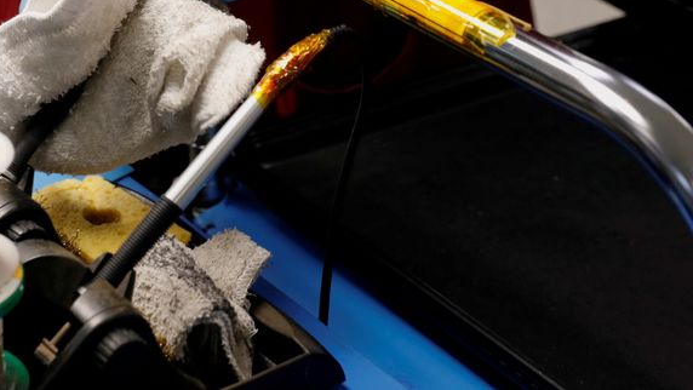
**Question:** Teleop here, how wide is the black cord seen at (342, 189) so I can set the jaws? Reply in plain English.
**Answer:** Around 0.6 cm across.

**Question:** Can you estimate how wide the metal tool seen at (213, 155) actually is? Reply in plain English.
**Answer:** Approximately 1.1 cm.

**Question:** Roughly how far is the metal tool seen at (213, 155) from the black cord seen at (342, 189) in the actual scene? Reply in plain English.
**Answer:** They're about 16.1 cm apart.

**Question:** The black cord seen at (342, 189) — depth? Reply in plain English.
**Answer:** Approximately 95.3 cm.

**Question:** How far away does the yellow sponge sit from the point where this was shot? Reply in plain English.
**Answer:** Roughly 93.8 cm from the viewpoint.

